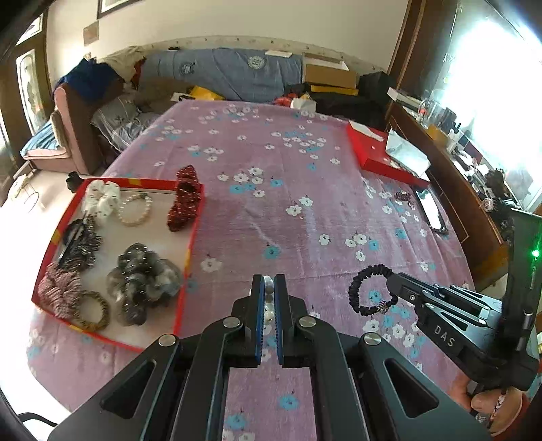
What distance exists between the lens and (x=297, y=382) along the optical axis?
0.197 m

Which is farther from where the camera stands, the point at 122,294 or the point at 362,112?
the point at 362,112

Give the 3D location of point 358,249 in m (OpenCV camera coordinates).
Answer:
(0.151, 0.039, 0.330)

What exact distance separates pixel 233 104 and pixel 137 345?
696mm

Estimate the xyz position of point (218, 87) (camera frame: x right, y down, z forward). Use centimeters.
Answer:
(-39.9, -108.4, 132.0)

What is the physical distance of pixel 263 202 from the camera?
0.363 meters

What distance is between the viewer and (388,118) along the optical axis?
1.096 m

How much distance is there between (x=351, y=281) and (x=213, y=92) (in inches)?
64.45

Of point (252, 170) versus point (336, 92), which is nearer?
point (252, 170)

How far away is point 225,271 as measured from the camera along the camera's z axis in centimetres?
27.6

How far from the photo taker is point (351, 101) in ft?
3.535

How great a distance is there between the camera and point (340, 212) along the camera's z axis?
375 millimetres

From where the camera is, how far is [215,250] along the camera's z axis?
0.293 m

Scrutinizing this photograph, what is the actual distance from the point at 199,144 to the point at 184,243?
0.277 meters

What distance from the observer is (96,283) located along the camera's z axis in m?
0.213

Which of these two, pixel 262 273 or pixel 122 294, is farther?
pixel 262 273

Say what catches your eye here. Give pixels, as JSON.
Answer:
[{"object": "pearl bracelet", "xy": [134, 212]}, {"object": "red-rimmed tray", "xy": [188, 244]}, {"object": "pale bead bracelet", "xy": [268, 302]}]

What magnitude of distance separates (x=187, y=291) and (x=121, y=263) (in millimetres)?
95
